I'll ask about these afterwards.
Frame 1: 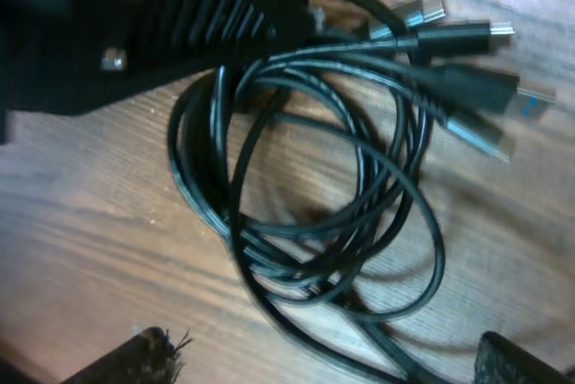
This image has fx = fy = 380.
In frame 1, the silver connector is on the right.
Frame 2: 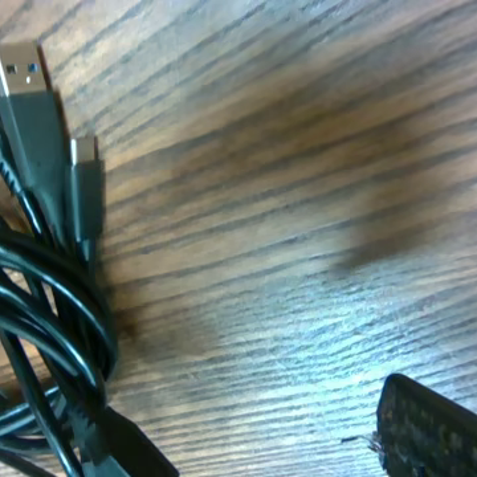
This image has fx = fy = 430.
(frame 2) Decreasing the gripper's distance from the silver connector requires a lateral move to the left.
